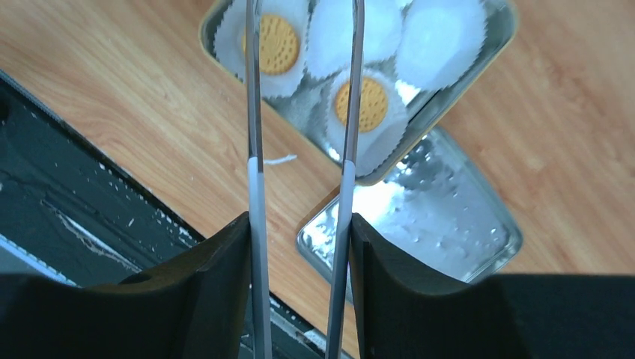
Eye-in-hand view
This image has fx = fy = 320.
<question>Which is farther from the robot gripper's fingertips: the cookie at (278, 37), or the tray at (298, 108)?</question>
<answer>cookie</answer>
<question>which way from the gripper is the white paper cup at (278, 85) in the image, left or right?</question>
<answer>left</answer>
